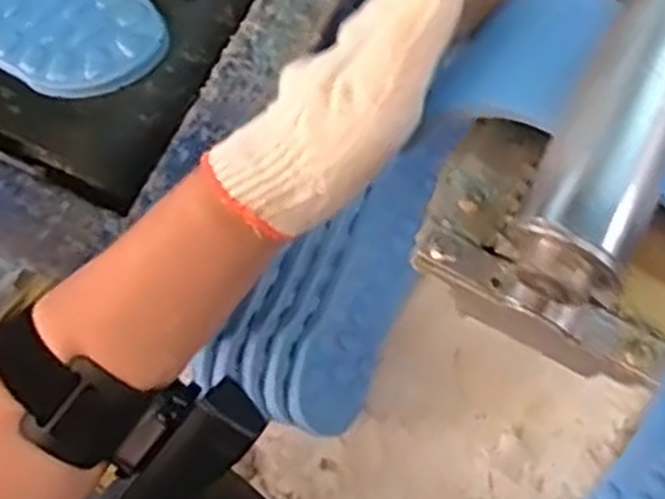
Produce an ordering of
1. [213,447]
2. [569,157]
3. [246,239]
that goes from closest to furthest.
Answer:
[569,157] → [246,239] → [213,447]

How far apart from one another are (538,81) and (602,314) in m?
0.091

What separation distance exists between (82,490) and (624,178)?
0.253 m

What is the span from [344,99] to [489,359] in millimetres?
263

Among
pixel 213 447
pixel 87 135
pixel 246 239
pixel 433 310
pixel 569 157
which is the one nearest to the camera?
pixel 569 157

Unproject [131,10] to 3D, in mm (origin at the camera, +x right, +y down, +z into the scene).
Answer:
(-111, -134, 469)

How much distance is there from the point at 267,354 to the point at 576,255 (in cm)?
24.5

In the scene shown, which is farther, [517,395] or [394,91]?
[517,395]

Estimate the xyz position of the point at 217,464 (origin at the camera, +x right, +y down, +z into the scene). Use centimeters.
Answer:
(-4.6, 8.7, 37.9)

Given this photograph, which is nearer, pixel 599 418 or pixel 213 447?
pixel 213 447

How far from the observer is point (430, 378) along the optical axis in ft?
1.677

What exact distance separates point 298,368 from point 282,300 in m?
0.037

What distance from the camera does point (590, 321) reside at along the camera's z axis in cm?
29.9

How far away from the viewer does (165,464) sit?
374 mm

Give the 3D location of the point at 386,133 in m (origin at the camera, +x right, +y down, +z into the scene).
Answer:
(0.020, -0.043, 0.304)

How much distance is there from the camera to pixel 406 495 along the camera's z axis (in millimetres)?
500

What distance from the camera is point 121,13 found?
46.9cm

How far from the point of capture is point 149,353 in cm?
35.2

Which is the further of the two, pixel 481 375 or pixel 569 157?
pixel 481 375

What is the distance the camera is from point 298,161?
313mm

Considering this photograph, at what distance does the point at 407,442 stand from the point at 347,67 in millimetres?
272

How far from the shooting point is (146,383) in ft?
1.183

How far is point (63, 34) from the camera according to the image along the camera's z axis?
0.468 m
